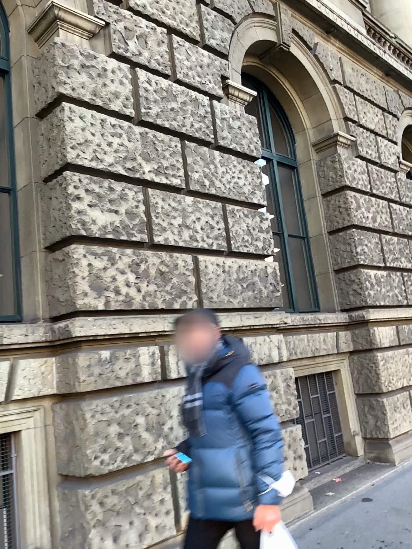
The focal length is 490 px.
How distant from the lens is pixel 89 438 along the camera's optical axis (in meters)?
3.12

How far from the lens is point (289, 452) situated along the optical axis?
435 centimetres

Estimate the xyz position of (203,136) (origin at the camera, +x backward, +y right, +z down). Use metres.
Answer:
(-4.43, -0.03, -1.25)

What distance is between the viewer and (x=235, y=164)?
4742mm

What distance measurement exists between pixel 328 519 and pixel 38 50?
4485 mm

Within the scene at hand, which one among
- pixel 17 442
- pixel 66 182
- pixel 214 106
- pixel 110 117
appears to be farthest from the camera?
pixel 214 106

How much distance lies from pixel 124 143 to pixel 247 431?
94.1 inches

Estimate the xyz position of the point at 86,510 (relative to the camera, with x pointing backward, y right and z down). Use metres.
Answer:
(-3.00, -0.71, 1.41)

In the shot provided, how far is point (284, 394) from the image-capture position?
14.6ft

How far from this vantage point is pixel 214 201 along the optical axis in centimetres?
437

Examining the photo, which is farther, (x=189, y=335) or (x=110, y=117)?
(x=110, y=117)

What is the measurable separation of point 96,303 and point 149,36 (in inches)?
95.3

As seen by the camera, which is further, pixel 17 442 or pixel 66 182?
pixel 66 182

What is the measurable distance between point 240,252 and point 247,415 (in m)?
2.38

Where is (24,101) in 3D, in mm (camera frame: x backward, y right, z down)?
(-3709, -1369, -1305)

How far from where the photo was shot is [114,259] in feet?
11.3

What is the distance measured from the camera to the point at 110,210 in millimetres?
3511

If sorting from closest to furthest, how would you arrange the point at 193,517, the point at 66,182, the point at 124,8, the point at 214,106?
the point at 193,517 < the point at 66,182 < the point at 124,8 < the point at 214,106

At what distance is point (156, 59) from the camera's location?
13.7 ft

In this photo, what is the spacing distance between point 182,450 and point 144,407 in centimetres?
100

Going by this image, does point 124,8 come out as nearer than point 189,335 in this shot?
No

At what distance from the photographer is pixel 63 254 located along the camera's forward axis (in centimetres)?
335

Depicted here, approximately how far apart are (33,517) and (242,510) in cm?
161
